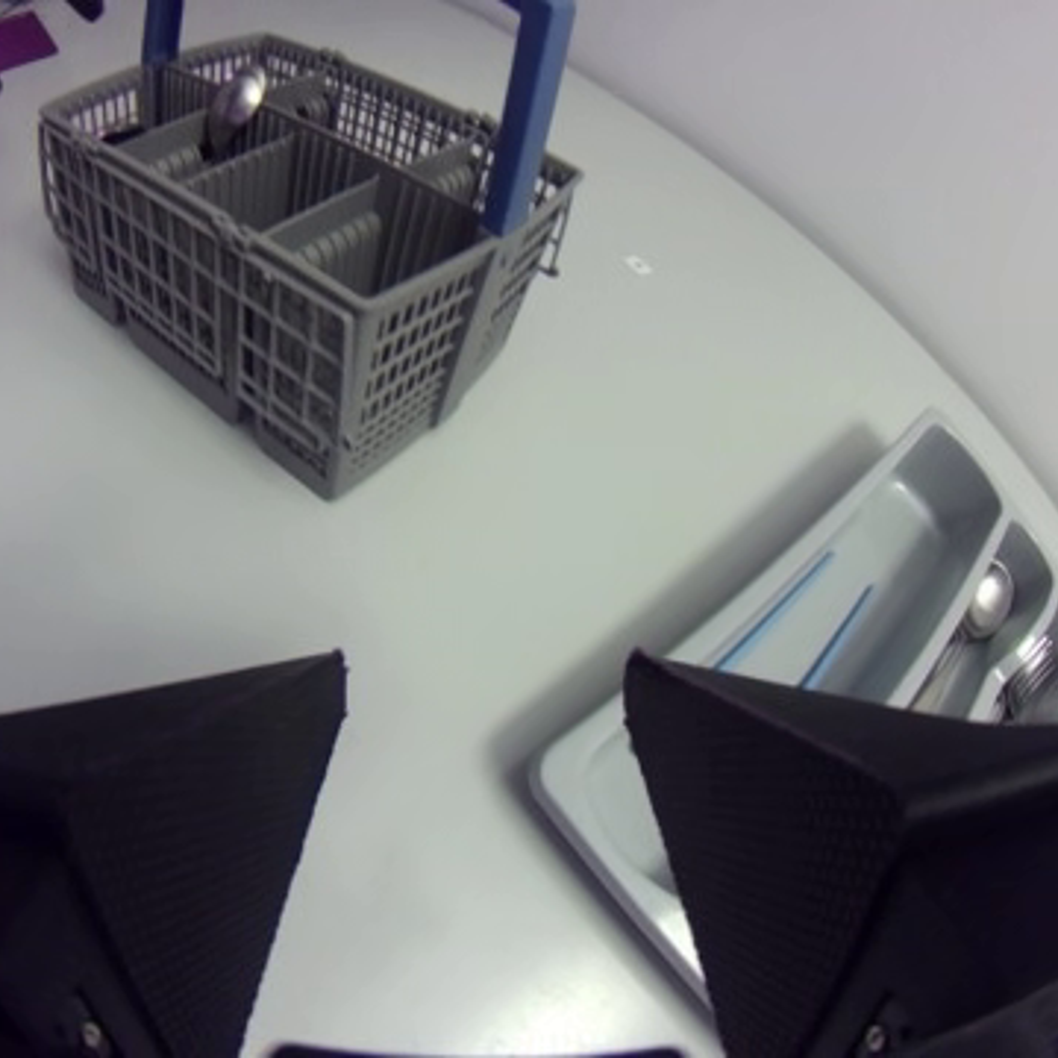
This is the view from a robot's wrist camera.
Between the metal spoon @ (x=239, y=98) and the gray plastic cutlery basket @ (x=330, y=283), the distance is 14.2 cm.
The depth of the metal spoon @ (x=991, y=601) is 33.8 cm.
